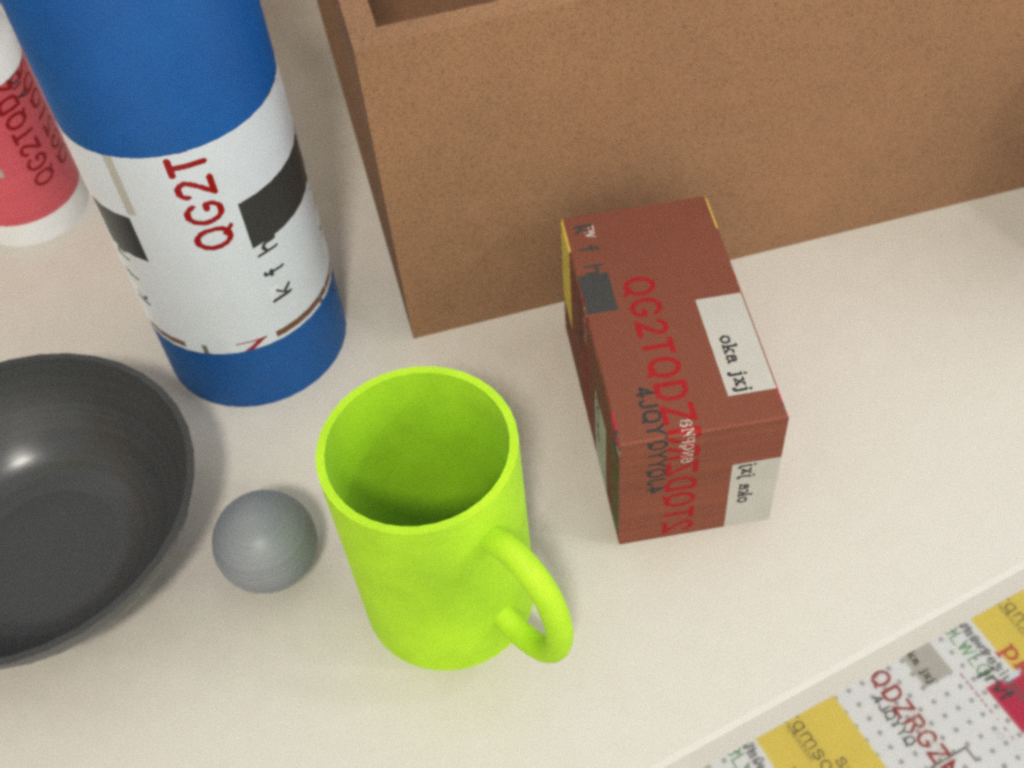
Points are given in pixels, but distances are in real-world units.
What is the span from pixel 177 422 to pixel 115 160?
11.5cm

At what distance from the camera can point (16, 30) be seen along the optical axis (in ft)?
1.368

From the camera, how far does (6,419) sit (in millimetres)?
537

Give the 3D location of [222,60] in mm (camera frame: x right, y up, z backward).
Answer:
(-104, 116, -428)

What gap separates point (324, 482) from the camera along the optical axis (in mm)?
407

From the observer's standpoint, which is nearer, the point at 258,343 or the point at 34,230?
the point at 258,343

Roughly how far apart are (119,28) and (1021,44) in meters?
0.389

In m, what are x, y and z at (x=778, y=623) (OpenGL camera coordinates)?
(0.107, -0.096, -0.479)

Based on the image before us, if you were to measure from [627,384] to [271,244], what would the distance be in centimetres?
16.0

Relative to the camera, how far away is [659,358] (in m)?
0.471

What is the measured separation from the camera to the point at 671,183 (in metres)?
0.549

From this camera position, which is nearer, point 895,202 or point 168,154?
point 168,154

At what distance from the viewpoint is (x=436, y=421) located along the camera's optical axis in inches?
18.01

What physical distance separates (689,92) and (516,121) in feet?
0.251

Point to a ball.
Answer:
[264,541]

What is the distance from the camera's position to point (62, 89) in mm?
425

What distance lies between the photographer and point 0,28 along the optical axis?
57.0 cm

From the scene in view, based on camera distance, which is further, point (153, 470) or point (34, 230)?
point (34, 230)
